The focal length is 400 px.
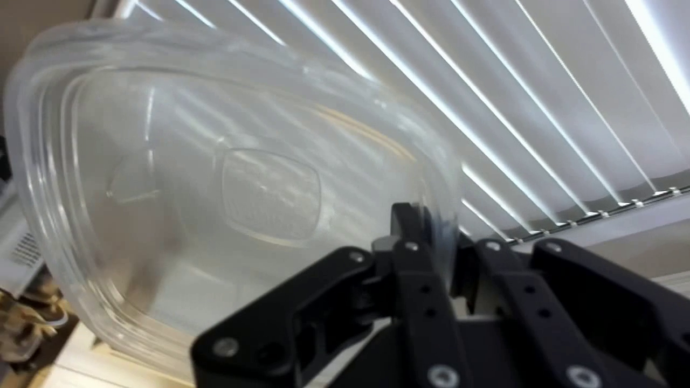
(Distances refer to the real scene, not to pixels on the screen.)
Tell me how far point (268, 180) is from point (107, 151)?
0.273 ft

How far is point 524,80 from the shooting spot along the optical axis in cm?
74.0

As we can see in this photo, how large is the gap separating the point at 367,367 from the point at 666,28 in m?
0.826

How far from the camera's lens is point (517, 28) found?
67.3 cm

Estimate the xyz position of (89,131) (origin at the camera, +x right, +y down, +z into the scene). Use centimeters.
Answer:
(-12.8, -3.2, 19.7)

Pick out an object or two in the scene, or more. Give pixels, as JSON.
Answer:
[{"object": "clear lunch box", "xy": [178, 215]}]

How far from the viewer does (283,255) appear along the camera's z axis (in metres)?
0.236

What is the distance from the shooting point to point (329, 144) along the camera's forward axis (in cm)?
20.0

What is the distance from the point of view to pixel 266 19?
728mm

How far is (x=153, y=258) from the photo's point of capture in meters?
0.231

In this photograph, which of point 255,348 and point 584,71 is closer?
point 255,348

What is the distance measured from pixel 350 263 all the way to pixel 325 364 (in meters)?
0.028

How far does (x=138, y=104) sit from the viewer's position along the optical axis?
0.657 ft

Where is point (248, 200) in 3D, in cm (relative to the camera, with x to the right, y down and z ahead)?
(-5.6, 0.3, 22.5)

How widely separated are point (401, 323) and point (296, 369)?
26 millimetres

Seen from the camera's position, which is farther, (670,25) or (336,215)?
(670,25)

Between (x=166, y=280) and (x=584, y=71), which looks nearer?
(x=166, y=280)

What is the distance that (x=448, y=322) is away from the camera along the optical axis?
86mm
